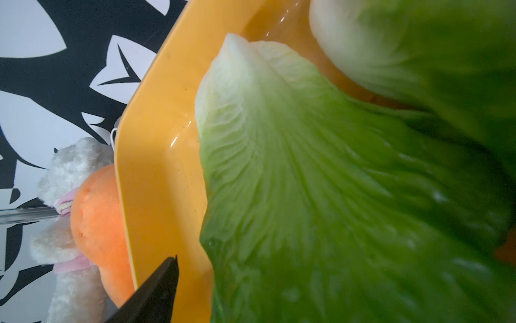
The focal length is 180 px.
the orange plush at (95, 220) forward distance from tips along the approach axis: 3.2in.
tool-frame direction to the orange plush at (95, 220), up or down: Down.
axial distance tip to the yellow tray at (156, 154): 6.0in.
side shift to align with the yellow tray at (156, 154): 4.8in left.
